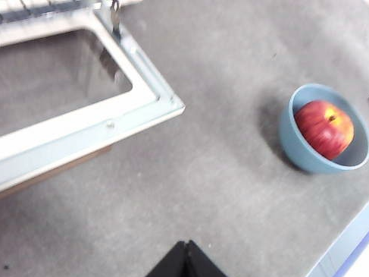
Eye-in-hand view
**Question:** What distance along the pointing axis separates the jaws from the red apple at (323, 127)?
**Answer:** 30.7 centimeters

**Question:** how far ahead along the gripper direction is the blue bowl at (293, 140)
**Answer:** 29.9 centimeters

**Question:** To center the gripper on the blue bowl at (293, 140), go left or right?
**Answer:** right

